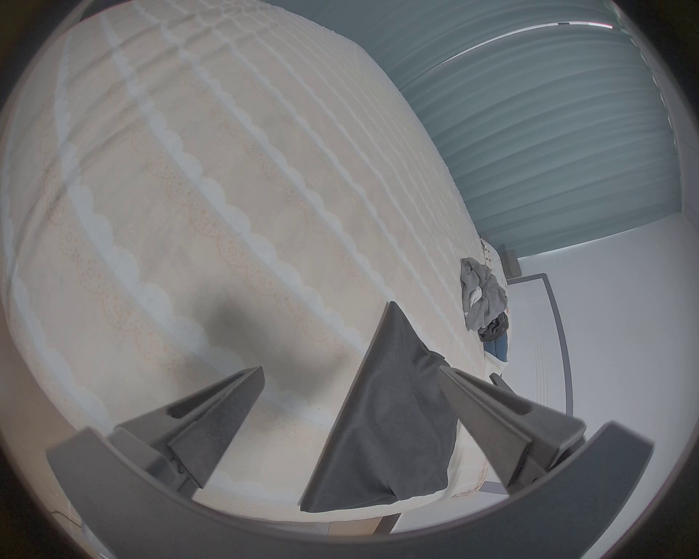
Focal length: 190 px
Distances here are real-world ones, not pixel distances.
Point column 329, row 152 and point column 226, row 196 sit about 14.6 cm from each other.
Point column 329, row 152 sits 20.7 cm from the camera.
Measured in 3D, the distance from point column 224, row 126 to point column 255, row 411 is 22.8 cm.
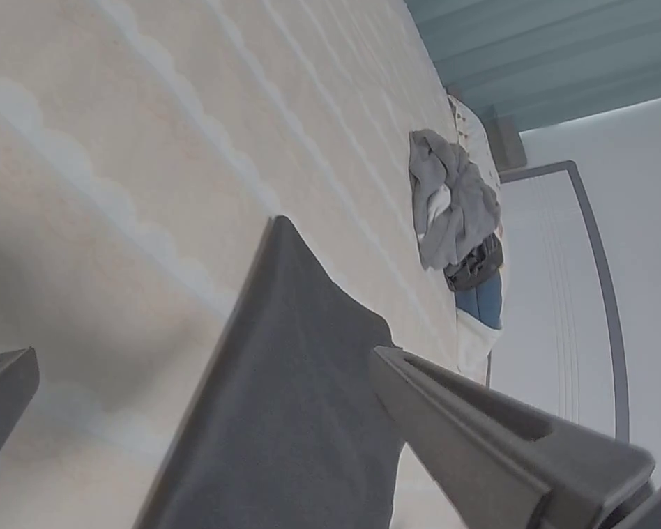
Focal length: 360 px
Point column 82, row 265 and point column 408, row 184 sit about 49.4 cm from each other.
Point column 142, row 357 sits 14.1 cm from the camera.
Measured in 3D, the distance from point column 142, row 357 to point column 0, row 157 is 10.0 cm.
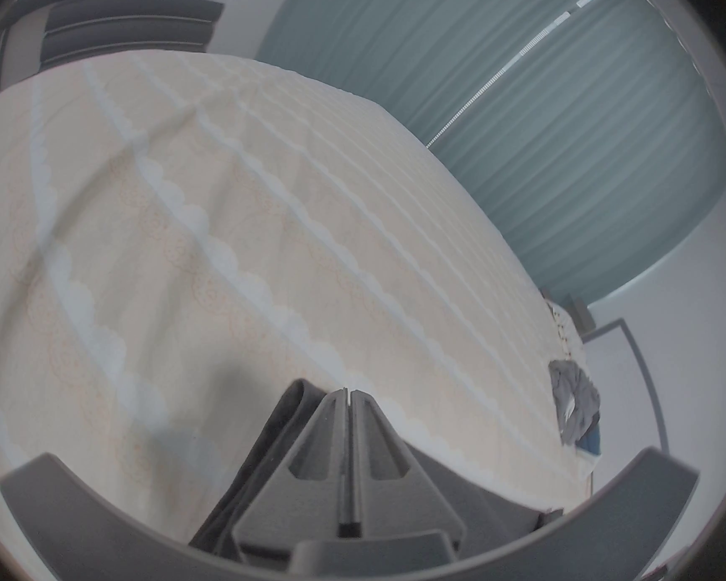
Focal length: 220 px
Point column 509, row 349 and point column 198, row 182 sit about 44.0 cm from each other.
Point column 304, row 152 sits 20.5 cm from the camera.
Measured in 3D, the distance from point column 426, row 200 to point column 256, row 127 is 31.1 cm.
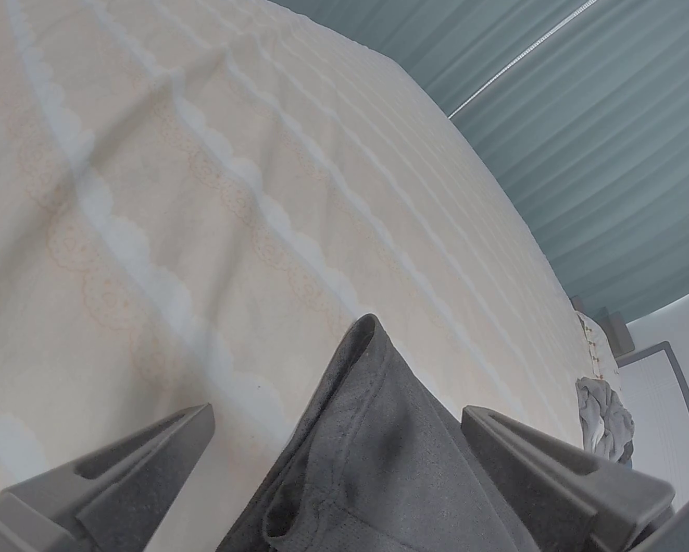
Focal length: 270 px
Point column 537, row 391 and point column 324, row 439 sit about 33.9 cm from each other.
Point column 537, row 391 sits 29.4 cm from the camera.
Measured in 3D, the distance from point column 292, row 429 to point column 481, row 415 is 7.1 cm.
